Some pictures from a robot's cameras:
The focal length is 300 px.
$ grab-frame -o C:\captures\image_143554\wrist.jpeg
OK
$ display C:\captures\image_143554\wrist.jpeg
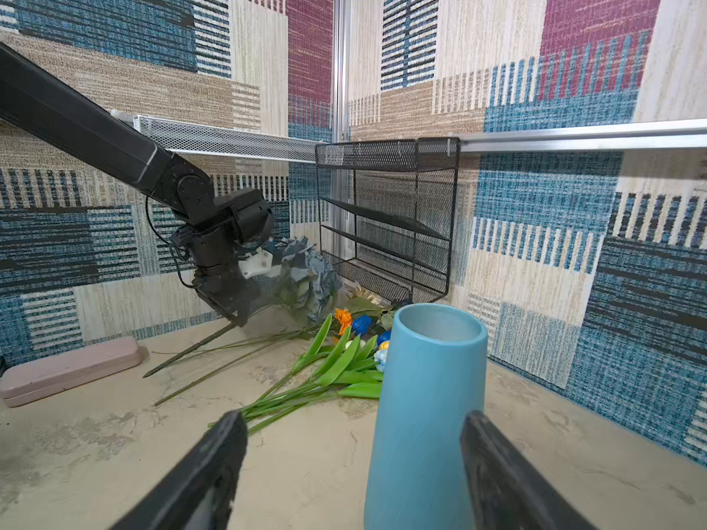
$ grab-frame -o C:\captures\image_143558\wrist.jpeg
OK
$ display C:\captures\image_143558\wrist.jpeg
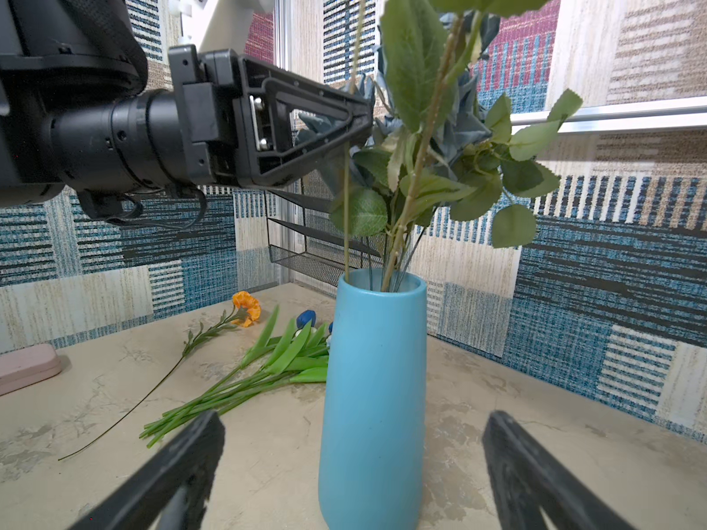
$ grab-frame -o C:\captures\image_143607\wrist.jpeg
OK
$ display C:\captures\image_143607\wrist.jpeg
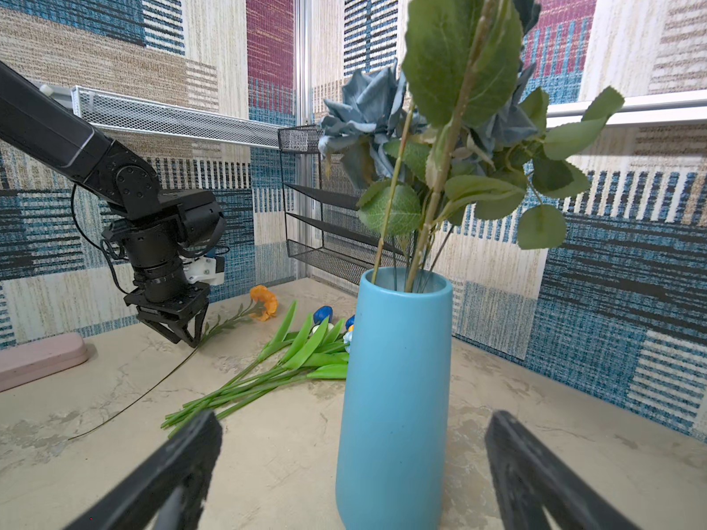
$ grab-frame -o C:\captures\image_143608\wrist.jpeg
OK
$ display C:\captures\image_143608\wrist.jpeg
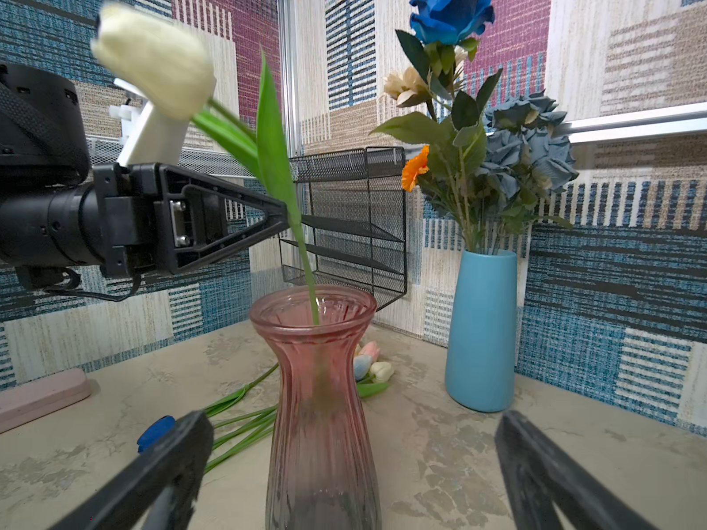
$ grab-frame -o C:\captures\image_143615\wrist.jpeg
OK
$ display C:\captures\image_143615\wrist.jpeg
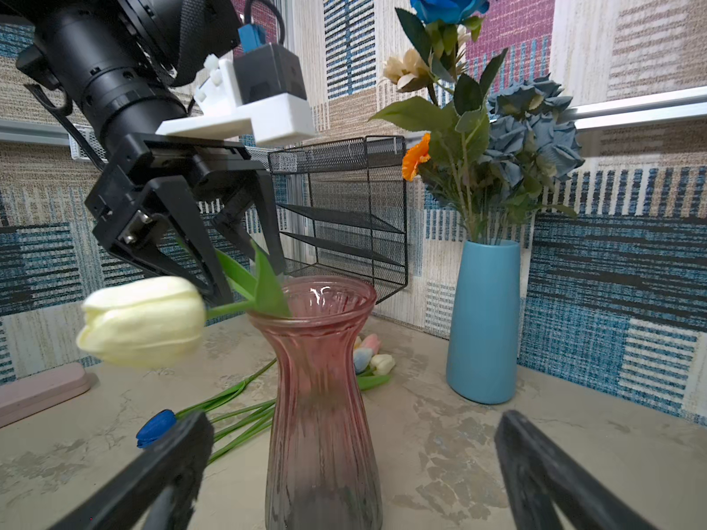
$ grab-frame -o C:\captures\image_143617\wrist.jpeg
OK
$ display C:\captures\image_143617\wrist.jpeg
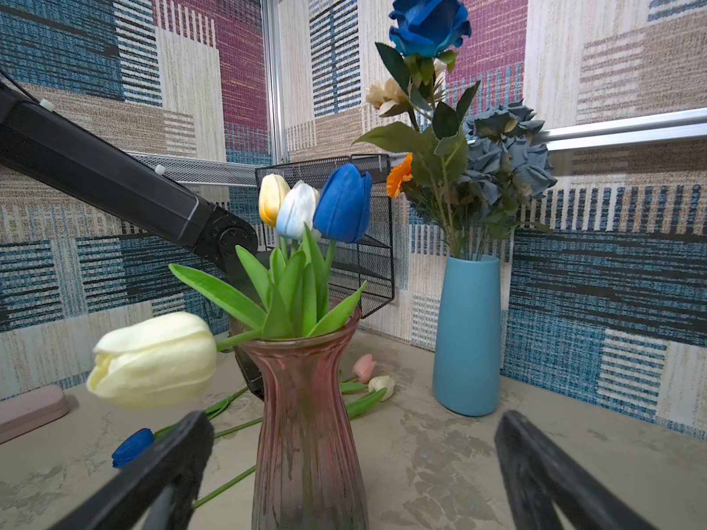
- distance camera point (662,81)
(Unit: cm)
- ~38.9 cm
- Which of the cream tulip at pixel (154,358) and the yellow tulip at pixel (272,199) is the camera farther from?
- the yellow tulip
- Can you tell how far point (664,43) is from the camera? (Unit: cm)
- ~38.1 cm
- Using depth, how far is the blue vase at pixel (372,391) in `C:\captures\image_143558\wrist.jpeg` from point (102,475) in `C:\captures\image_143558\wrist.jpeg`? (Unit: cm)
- ~31.3 cm
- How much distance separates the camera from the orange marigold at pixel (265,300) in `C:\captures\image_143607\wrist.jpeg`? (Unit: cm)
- ~65.0 cm
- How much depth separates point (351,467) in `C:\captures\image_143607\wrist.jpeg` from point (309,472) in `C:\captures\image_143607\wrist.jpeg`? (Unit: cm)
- ~6.9 cm
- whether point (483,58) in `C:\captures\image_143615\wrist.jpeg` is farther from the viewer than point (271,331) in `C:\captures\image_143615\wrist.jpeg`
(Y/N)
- Y
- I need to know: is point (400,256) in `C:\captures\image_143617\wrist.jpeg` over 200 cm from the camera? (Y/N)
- N
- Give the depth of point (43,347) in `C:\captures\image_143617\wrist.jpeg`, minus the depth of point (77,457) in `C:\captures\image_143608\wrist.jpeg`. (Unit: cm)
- 18.8 cm
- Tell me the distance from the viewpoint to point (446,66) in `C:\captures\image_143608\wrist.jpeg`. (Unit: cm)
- ~26.7 cm
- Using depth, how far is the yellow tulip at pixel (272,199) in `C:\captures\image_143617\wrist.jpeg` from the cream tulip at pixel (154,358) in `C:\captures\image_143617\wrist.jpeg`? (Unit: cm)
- ~17.2 cm
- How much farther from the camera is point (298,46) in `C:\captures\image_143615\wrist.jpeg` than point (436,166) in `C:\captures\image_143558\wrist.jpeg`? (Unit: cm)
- 60.2 cm
